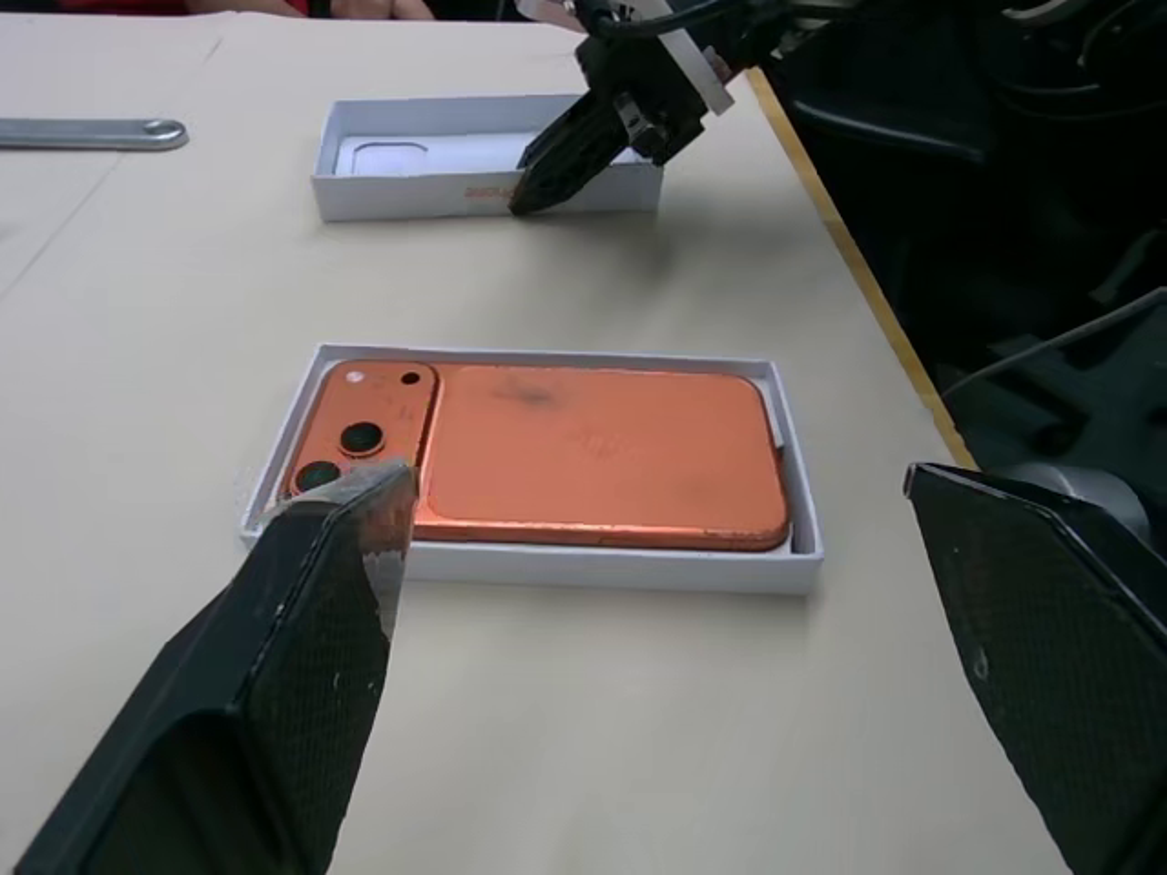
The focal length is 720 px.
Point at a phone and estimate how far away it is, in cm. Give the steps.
Location: (573, 456)
Edge pixels: (297, 446), (778, 463)
Size in pixels = √((778 − 297)² + (463 − 446)²) = 481 px
Physical size ≈ 16.3 cm
Distance from the camera = focal length × physical size ÷ size in pixels = 720 × 16.3 ÷ 481 = 24.4 cm
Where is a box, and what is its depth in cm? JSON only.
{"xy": [788, 569], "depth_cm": 21.8}
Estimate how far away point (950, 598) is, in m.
0.090
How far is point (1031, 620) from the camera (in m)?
0.074
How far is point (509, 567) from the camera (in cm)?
21.7
